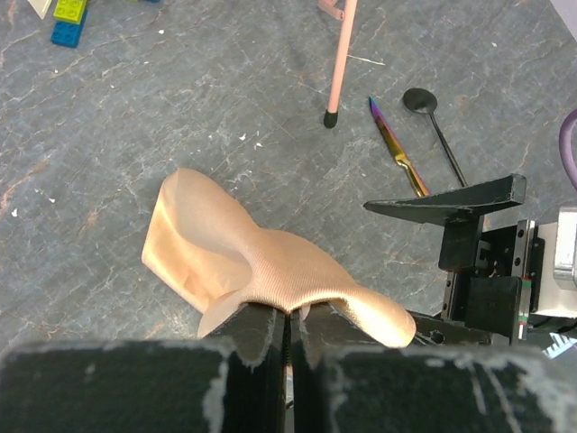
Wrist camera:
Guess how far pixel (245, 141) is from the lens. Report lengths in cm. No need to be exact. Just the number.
56
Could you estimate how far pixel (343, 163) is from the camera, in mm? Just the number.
573
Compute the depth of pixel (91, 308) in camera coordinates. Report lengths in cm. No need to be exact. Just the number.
50
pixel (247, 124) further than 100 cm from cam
No
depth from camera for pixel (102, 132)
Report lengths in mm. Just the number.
541
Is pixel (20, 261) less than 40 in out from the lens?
Yes
